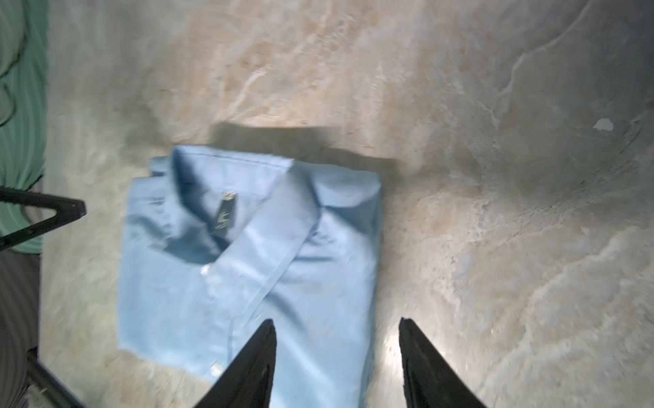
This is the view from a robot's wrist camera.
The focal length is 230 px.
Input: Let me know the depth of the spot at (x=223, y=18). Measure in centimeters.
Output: 25.6 centimeters
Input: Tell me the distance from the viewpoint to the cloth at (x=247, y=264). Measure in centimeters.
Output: 18.1 centimeters
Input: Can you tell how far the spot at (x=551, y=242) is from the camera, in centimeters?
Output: 14.6 centimeters
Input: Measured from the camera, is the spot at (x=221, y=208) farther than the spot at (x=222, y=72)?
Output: nope
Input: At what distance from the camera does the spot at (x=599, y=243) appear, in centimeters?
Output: 13.7 centimeters
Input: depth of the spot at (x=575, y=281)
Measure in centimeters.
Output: 14.2 centimeters
